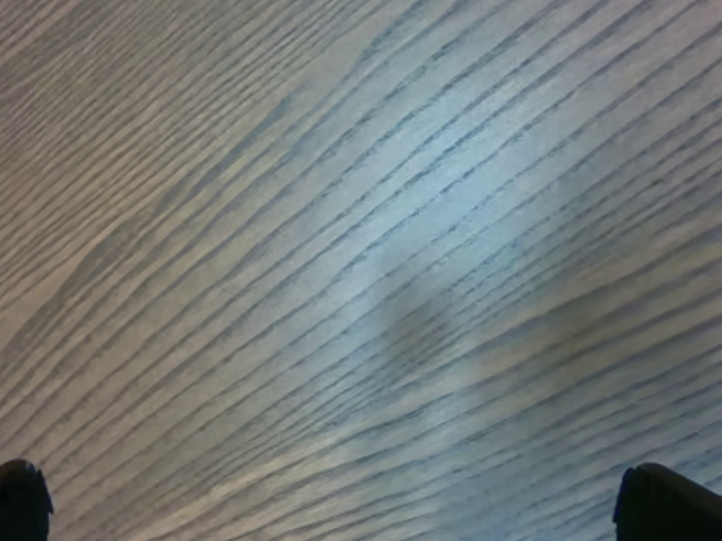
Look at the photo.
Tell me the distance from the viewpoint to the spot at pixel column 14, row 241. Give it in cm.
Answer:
28 cm
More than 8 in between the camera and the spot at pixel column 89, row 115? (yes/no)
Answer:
yes
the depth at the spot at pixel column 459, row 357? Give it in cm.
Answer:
23 cm
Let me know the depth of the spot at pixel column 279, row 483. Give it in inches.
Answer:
10 in
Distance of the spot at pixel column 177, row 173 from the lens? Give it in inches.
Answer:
10 in
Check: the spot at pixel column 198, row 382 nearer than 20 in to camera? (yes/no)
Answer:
yes
